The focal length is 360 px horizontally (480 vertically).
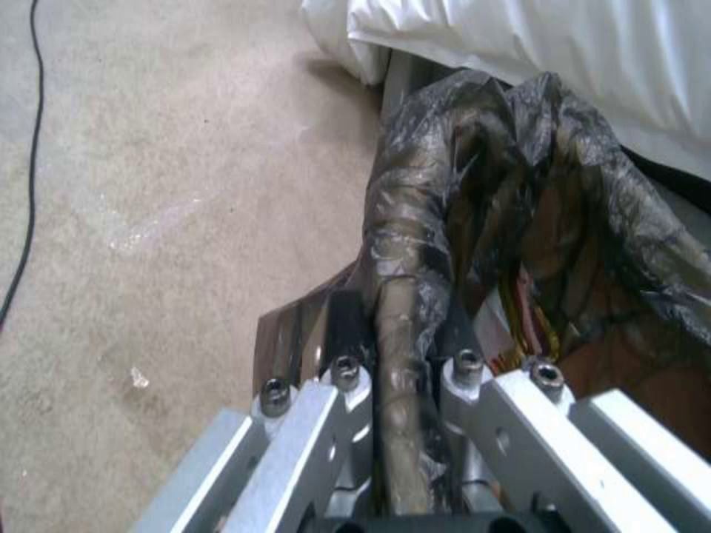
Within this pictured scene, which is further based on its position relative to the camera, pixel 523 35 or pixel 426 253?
pixel 523 35

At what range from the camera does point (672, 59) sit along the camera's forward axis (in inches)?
19.14

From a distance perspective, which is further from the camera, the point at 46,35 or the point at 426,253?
the point at 46,35

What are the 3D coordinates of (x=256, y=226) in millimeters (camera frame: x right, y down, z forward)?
(-173, -57, 645)

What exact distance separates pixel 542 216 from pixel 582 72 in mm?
503

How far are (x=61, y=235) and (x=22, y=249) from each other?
47 mm

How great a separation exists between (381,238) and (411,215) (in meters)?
0.014

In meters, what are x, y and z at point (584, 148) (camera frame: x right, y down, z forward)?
(0.108, -0.042, 0.168)

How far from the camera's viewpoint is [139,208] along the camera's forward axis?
61.7 cm

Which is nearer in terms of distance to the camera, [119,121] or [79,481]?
[79,481]

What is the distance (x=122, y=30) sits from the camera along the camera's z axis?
82.1 cm

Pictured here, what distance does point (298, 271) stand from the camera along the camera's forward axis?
619mm

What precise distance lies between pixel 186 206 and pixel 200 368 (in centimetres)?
24.1

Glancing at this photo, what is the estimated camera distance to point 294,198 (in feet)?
2.284

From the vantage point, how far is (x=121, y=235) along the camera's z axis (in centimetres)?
58.2

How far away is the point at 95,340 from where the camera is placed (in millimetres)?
493

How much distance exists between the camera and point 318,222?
2.230 feet
